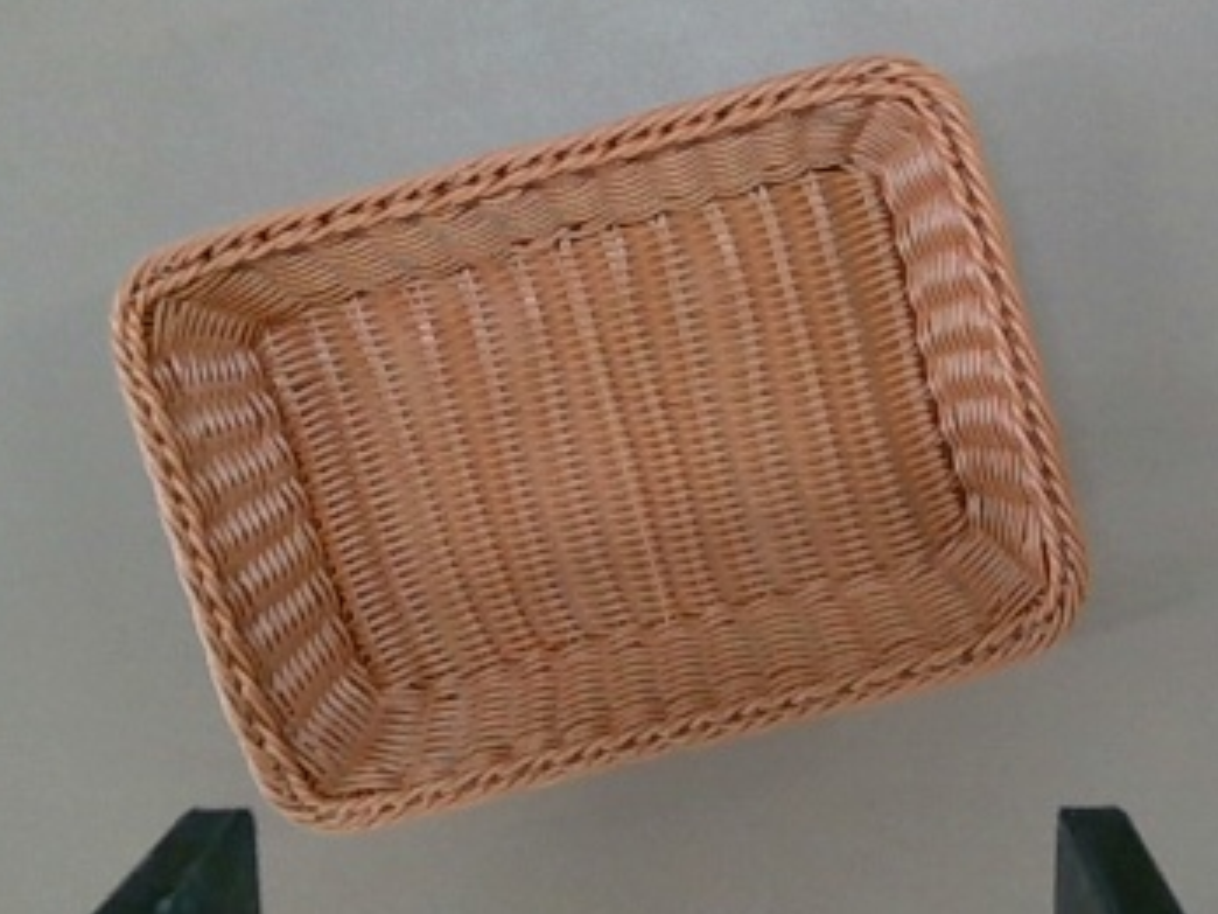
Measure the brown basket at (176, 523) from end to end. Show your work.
Physical span ≈ 34.1 cm
Opposite edges: (181, 564), (1029, 334)
Span in the image = sqrt((1029 - 181)^2 + (564 - 334)^2) = 879 px
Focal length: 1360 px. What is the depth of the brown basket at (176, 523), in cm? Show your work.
Distance from the camera = focal length * physical span / span in the image = 1360 * 34.1 / 879 = 52.8 cm
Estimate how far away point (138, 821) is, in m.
0.601
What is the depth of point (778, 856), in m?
0.603
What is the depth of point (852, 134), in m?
0.547
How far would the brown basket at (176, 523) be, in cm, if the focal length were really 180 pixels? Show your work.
Distance from the camera = focal length * physical span / span in the image = 180 * 34.1 / 879 = 7.0 cm
